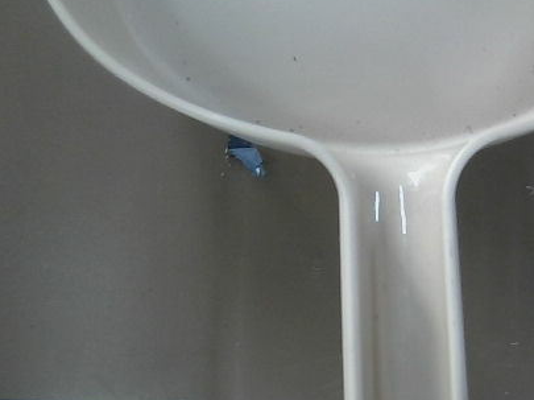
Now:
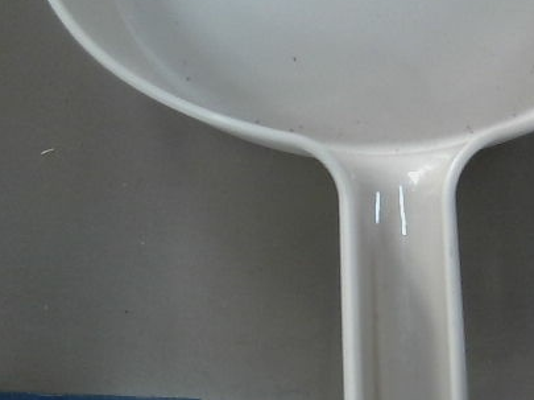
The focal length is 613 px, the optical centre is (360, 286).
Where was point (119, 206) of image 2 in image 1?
[24, 232]
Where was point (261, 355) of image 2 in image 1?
[153, 365]
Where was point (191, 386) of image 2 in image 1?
[91, 392]
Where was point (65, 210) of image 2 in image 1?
out of view
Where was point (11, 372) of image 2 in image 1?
out of view
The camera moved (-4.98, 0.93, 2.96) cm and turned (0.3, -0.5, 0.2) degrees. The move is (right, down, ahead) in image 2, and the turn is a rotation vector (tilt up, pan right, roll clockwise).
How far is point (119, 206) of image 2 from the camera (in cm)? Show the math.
Match in image 1: (24, 232)
Lens distortion: small
With the camera's turn undone = (24, 232) rotated by (-0.3, 0.5, -0.2) degrees = (31, 237)
Parallax in x = 31 - 119 = -88 px
Pixels from centre = 31 - 360 = -329 px
Depth = (focal length * move right - pixels from centre * move ahead) / parallax = (613 * (-4.98) - (-329) * 2.96) / (-88) = (-3052.74 - (-973.84)) / (-88) = -2078.9 / (-88) = 23.6 cm
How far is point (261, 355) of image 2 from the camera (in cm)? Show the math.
Match in image 1: (153, 365)
Lens distortion: small
With the camera's turn undone = (153, 365) rotated by (-0.3, 0.5, -0.2) degrees = (159, 369)
Parallax in x = 159 - 261 = -102 px
Pixels from centre = 159 - 360 = -201 px
Depth = (focal length * move right - pixels from centre * move ahead) / parallax = (613 * (-4.98) - (-201) * 2.96) / (-102) = (-3052.74 - (-594.96)) / (-102) = -2457.78 / (-102) = 24.1 cm
